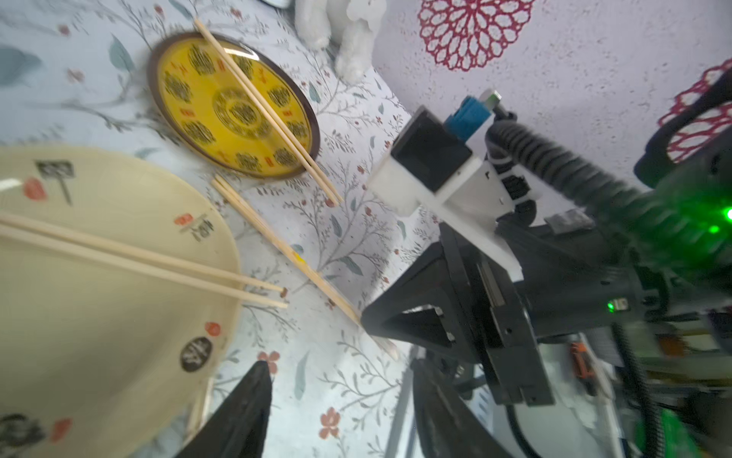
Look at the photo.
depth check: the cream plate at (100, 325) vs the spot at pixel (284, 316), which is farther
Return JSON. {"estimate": "spot at pixel (284, 316)"}
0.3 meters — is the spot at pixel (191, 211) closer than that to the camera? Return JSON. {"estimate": true}
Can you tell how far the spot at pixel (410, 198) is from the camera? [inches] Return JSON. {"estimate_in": 5.1}
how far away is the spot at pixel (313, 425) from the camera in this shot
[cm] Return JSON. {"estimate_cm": 17.6}
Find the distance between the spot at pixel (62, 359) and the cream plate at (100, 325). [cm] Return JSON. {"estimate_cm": 1.7}
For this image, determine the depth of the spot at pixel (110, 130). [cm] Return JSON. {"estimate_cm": 17.1}
